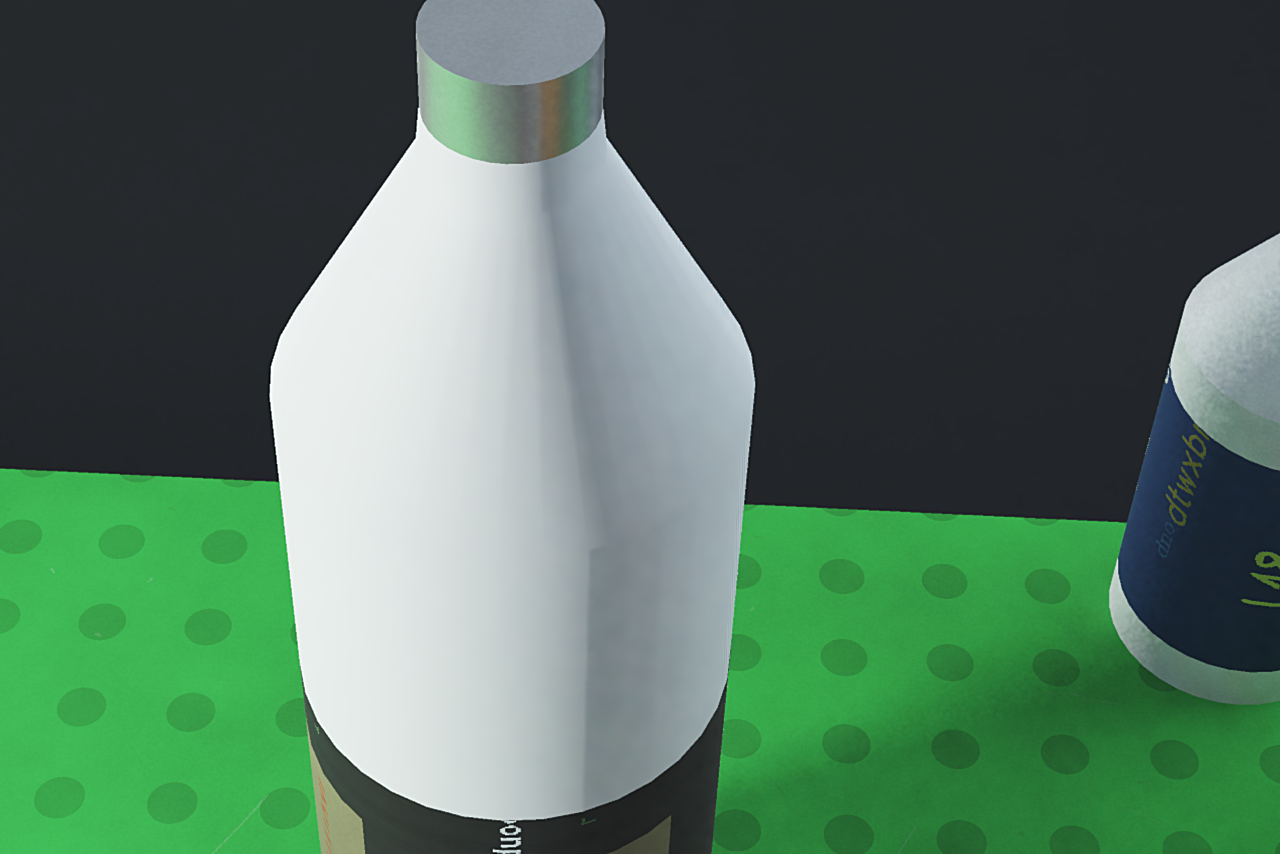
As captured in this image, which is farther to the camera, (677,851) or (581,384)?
(677,851)

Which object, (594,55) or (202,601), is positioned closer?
(594,55)

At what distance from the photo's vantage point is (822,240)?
6.158 ft

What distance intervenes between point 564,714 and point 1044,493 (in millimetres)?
1291

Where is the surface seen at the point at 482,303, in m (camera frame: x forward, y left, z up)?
(0.398, 0.026, 0.020)

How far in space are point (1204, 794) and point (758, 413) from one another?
1.088 metres

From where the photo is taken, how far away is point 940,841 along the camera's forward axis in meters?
0.653

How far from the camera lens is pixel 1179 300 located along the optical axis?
1843 millimetres

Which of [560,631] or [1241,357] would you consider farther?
[1241,357]

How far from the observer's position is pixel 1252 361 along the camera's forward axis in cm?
61.0

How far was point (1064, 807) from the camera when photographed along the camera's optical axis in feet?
2.170

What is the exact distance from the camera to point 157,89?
6.491 feet

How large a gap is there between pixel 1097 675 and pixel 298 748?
8.92 inches

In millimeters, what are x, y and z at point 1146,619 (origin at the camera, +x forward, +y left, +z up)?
(685, -143, -54)

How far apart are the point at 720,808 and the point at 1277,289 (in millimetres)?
201

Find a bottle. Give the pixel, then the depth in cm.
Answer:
[513, 475], 40.7 cm

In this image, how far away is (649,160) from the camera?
1936 mm

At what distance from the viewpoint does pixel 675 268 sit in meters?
0.420
